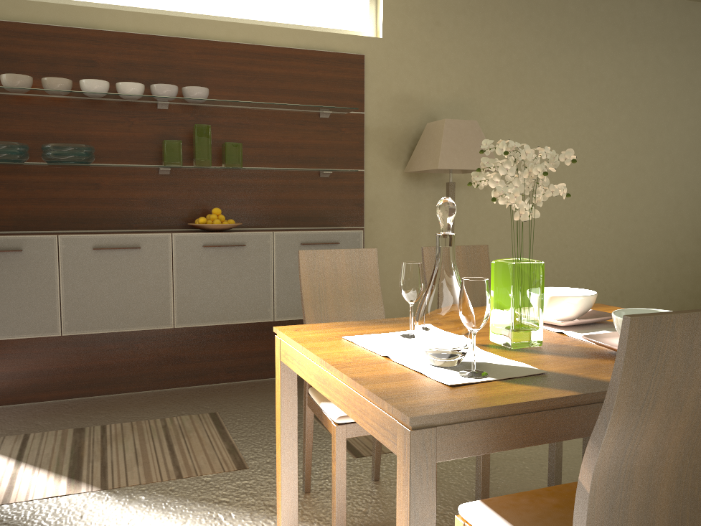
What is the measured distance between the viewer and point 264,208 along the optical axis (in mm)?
4293

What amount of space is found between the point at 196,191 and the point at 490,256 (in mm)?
2345

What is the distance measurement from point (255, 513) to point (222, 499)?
19cm

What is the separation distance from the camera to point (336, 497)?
2.23 metres

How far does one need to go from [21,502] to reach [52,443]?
2.16 ft

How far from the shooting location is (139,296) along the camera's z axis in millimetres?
3706

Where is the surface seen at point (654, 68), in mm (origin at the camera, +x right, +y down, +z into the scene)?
(2630, -1685, 5531)

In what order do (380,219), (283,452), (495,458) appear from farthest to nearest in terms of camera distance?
(380,219) → (495,458) → (283,452)

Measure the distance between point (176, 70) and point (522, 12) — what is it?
2735 mm

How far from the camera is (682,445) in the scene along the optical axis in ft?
4.02

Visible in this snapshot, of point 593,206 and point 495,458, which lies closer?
point 495,458

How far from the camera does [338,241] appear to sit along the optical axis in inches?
163

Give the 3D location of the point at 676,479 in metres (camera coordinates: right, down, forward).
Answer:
(0.63, 0.42, 1.25)

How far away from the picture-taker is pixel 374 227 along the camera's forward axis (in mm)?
4658

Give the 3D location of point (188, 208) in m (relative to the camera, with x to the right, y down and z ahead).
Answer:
(-1.05, -0.35, 4.10)

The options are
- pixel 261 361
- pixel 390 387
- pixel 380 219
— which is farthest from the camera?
pixel 380 219

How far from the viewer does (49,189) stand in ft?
12.4

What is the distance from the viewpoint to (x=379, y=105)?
4591 millimetres

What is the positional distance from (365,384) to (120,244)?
2594 mm

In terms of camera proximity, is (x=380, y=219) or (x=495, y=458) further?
(x=380, y=219)

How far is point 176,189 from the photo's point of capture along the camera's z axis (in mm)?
4066

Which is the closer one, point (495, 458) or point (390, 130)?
point (495, 458)

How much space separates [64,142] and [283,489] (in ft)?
8.76
